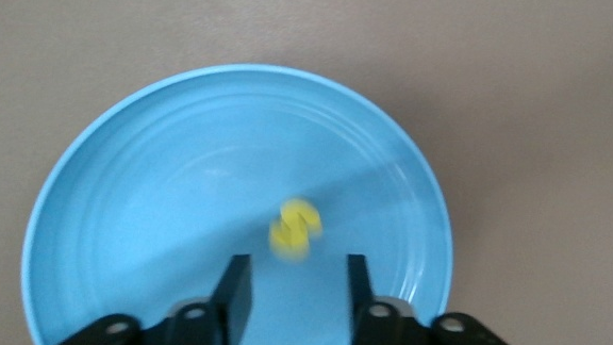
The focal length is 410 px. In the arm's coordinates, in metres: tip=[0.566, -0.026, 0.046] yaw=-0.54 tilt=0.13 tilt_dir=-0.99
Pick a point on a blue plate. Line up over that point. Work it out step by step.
Blue plate: at (108, 180)
Spot straight below the gripper: (293, 233)
Gap right in the image ≈ -0.085 m
Gap up in the image ≈ 0.033 m
Image right, in the arm's axes = (cos(yaw), sin(yaw)) = (cos(-0.54), sin(-0.54)) = (0.858, -0.514)
Image up, in the arm's axes = (-sin(yaw), cos(yaw)) = (0.514, 0.858)
Move = gap right * image right + gap up * image up = -0.085 * (0.858, -0.514) + 0.033 * (0.514, 0.858) = (-0.056, 0.072) m
New position = tip + move = (0.566, -0.026) + (-0.056, 0.072) = (0.510, 0.046) m
Distance to move = sqrt((-0.056)^2 + 0.072^2) = 0.091 m
Already lined up (within 0.02 m)? 0.091 >= 0.02, so no
